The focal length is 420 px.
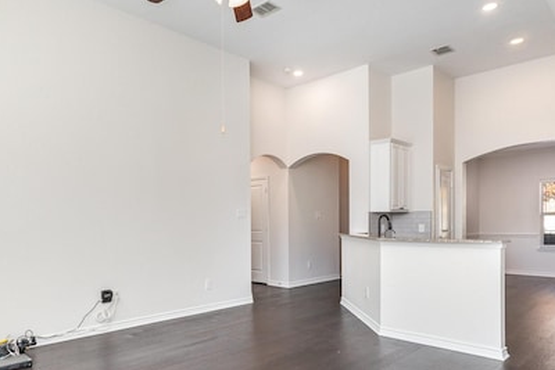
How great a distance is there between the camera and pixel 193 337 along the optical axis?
4.03 m

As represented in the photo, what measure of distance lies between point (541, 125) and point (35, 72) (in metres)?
6.77

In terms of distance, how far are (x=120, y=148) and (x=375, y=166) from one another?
3657mm

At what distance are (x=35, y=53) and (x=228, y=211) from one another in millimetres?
2844

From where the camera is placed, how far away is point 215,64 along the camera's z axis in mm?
5610

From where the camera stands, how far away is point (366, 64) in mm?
6494

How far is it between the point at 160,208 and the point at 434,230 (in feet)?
13.7

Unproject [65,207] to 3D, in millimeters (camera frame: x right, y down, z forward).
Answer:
(-2102, 219, 3946)

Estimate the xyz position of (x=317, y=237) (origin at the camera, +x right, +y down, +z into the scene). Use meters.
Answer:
(0.70, 1.00, 7.87)

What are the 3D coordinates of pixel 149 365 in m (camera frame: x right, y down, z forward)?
(-1.05, 1.48, 3.22)

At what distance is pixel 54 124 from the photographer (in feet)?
13.0

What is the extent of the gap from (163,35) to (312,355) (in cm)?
391

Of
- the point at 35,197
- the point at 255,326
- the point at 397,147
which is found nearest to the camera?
the point at 35,197

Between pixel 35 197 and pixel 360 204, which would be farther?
pixel 360 204

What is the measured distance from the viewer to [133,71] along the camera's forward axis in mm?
4689

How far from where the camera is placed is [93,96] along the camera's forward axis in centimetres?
430

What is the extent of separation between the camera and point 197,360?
334cm

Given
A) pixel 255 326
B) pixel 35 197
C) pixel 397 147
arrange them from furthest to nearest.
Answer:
pixel 397 147 → pixel 255 326 → pixel 35 197

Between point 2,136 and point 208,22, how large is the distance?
2585 mm

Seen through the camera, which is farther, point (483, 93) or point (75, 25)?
point (483, 93)

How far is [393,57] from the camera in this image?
20.8ft

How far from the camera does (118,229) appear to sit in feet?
14.3

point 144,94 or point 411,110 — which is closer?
point 144,94
